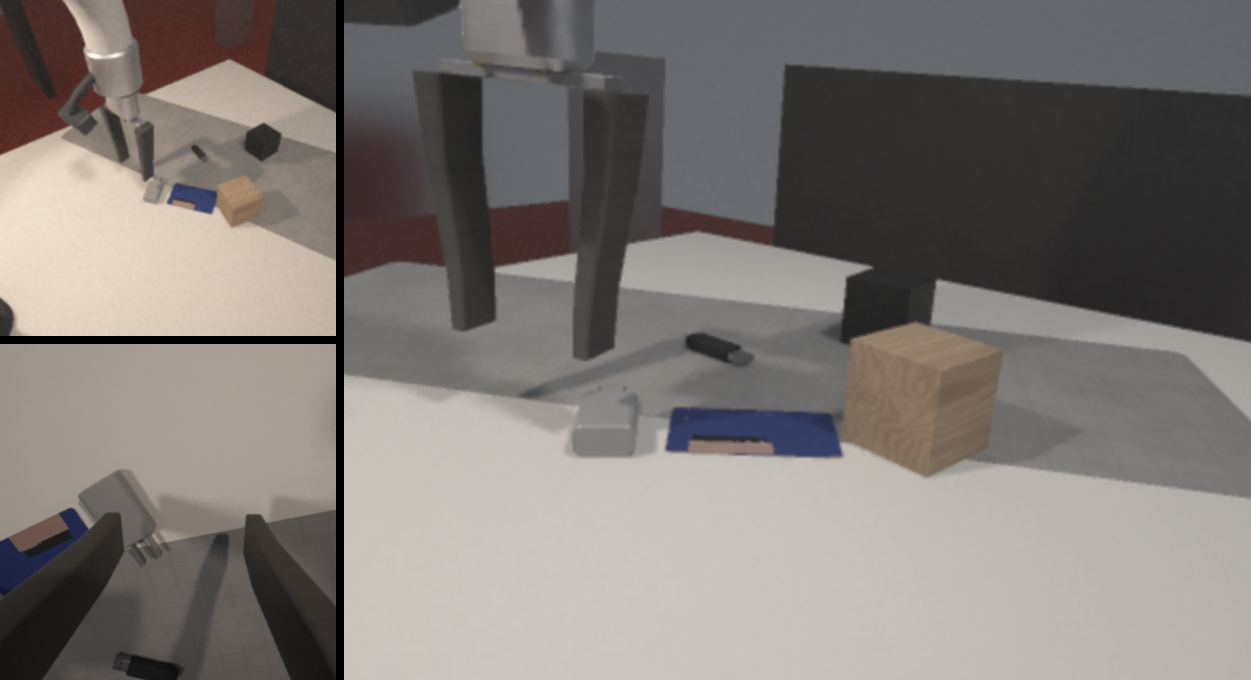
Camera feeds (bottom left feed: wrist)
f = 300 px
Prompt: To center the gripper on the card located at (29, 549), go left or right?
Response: I'd say left.

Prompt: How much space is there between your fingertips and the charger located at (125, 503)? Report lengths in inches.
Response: I estimate 1.8 inches.

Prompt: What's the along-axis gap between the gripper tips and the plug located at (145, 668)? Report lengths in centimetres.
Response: 3.3 centimetres more.

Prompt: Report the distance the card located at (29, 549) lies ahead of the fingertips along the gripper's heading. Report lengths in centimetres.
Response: Approx. 4.1 centimetres.

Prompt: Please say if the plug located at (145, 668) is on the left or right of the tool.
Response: Left, judging by the image.

